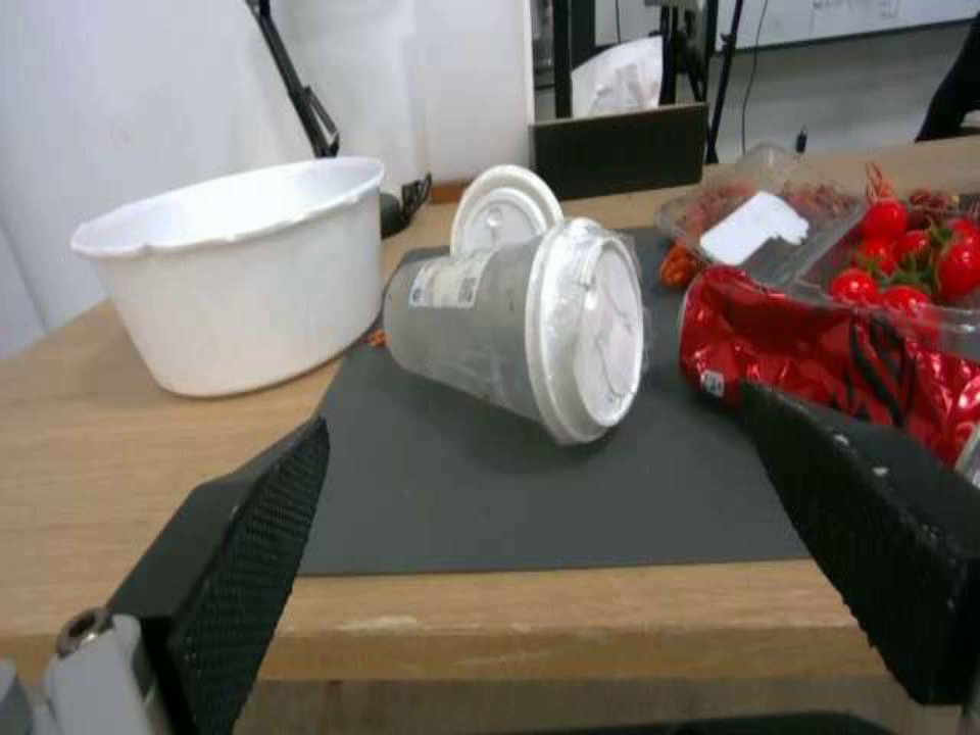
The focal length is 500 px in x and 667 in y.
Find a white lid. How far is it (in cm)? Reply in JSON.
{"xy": [508, 207], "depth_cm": 35.1}
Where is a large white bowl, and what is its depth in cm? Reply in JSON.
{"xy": [243, 279], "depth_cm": 31.2}
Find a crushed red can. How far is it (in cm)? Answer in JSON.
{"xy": [838, 355], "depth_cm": 21.3}
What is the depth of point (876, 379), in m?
0.199
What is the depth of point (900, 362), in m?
0.191
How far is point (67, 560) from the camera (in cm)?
24.4
